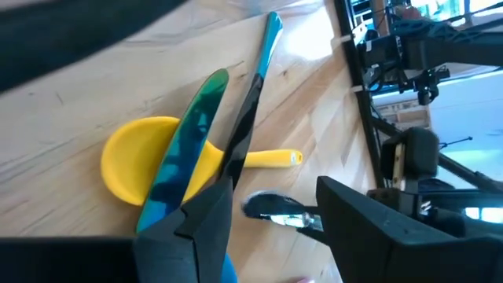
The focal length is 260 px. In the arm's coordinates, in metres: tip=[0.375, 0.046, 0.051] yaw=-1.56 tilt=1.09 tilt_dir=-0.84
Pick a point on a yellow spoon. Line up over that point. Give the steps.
Yellow spoon: pixel (141, 167)
Spot straight below the gripper: (181, 194)
Offset right in the image ~ -0.033 m
Offset up in the image ~ 0.009 m
Image right, in the arm's axes = (cos(yaw), sin(yaw)) = (cos(-1.56), sin(-1.56)) = (0.011, -1.000)
Image up, in the arm's axes = (-sin(yaw), cos(yaw)) = (1.000, 0.011)
Move = offset right * image right + offset up * image up = -0.033 * (0.011, -1.000) + 0.009 * (1.000, 0.011) = (0.009, 0.033) m
Target = tip + move = (0.375, 0.046) + (0.009, 0.033) = (0.384, 0.079) m
Length of the move = sqrt(0.009**2 + 0.033**2) = 0.034 m
Lined up to begin with (within 0.02 m)? 0.034 >= 0.02, so no
